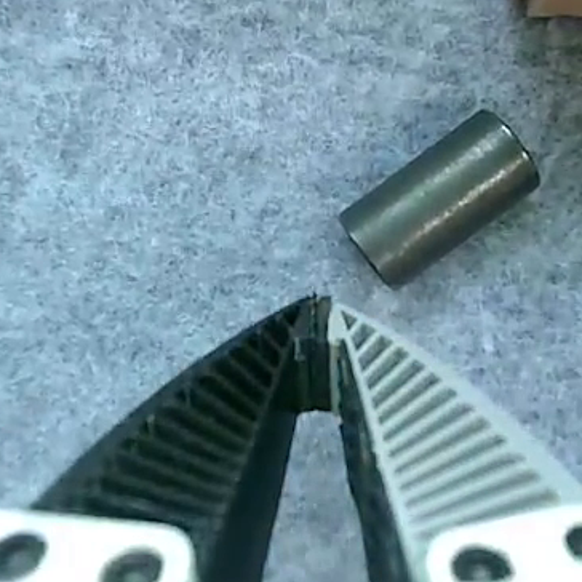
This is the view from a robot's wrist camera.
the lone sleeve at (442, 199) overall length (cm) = 3.3
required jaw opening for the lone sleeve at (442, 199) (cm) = 1.7
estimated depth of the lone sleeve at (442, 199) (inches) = 4.9
